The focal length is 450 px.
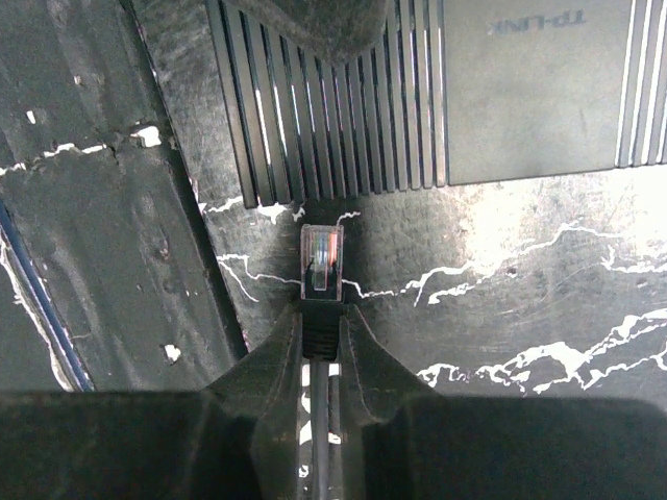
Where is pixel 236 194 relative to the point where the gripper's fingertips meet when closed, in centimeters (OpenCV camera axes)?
(-2.1, -3.6, -0.9)

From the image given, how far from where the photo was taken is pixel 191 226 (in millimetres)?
148

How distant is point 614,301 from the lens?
0.475 feet

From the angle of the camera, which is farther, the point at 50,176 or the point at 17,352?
the point at 17,352

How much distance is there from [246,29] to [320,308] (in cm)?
8.0

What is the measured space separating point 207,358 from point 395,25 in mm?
126

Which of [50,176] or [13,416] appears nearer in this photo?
[13,416]

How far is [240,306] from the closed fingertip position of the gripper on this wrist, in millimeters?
23

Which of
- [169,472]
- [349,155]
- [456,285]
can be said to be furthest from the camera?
[456,285]

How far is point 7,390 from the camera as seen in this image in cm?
17.2

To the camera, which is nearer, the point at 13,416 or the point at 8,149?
the point at 13,416

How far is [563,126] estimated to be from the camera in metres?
0.11

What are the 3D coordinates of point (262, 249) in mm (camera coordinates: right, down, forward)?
(-23, 0, 146)

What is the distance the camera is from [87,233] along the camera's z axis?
5.94 inches

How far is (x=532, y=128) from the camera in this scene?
10.7 cm

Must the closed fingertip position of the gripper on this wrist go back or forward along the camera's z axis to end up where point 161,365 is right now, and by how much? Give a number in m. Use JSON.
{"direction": "forward", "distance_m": 0.019}

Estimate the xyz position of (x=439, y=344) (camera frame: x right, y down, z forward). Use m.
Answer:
(0.036, 0.032, 0.154)

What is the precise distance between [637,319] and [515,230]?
0.05 m

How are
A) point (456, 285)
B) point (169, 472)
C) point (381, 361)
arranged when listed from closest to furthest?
point (169, 472), point (381, 361), point (456, 285)

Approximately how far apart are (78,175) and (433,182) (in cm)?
11.1

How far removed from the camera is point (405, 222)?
0.14m

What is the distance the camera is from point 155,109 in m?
0.14

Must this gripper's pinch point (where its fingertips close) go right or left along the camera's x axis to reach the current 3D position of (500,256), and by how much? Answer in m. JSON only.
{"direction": "right", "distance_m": 0.062}

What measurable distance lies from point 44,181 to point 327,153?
0.09 metres

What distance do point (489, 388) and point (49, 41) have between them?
17.9 cm

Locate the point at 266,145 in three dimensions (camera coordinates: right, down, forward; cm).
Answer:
(-2.0, -3.1, 13.4)

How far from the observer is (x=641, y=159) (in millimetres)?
129
